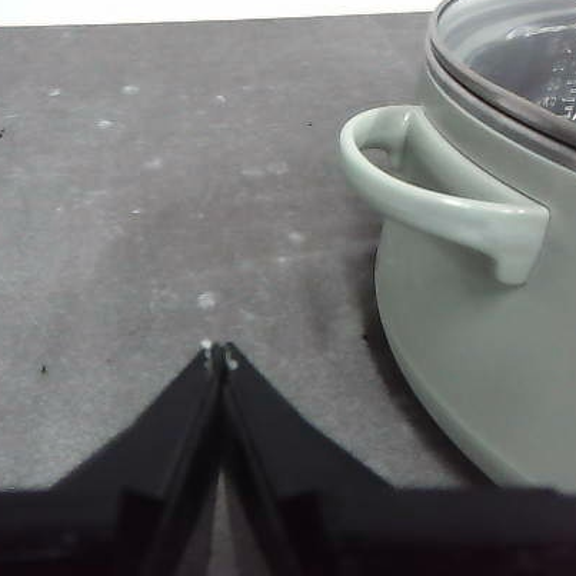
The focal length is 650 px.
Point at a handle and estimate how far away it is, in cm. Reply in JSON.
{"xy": [502, 225], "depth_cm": 16.8}
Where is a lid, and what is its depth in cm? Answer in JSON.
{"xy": [559, 46], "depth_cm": 28.8}
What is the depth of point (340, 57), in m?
0.611
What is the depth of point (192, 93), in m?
0.549
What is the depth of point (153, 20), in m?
0.717
